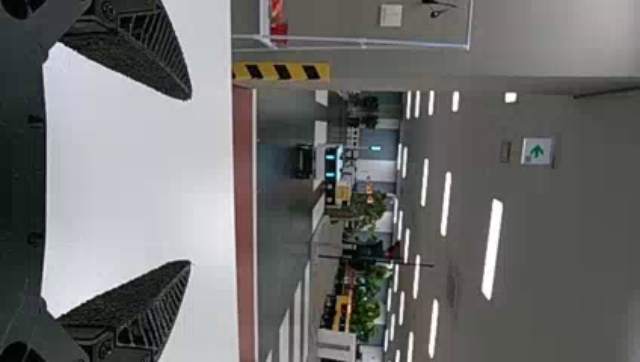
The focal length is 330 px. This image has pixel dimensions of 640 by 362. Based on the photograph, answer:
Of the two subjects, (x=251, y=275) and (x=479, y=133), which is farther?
(x=479, y=133)

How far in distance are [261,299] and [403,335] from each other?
22.312ft

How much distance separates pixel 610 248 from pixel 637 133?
2.548 feet

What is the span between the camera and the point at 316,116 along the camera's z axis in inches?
260.00

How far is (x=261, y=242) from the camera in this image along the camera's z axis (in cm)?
339.1

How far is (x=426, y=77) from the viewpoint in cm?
206.0

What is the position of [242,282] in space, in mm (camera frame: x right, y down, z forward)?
(-702, 931, 2941)

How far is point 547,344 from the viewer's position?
2833 mm

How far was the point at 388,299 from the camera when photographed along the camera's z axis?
11246 mm

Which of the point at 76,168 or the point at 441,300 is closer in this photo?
the point at 76,168

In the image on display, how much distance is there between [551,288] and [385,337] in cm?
905.1

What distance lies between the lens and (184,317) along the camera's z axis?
482mm

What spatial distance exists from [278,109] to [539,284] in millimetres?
3220

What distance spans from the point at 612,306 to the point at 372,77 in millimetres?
2218

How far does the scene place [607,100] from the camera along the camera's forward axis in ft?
7.405

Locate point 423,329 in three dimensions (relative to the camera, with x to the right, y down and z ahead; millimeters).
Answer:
(2296, 3341, 7233)

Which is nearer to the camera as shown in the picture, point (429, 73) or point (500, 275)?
point (429, 73)

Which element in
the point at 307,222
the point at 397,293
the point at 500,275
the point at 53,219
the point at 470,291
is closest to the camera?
the point at 53,219

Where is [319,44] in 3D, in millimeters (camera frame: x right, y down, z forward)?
(-6, -842, 2030)

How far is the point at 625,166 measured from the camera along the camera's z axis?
2091 millimetres

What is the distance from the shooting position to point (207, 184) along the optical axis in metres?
0.536

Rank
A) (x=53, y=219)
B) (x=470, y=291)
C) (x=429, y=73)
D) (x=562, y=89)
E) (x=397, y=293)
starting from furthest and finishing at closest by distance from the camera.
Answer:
1. (x=397, y=293)
2. (x=470, y=291)
3. (x=562, y=89)
4. (x=429, y=73)
5. (x=53, y=219)

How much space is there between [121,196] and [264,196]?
3148 millimetres
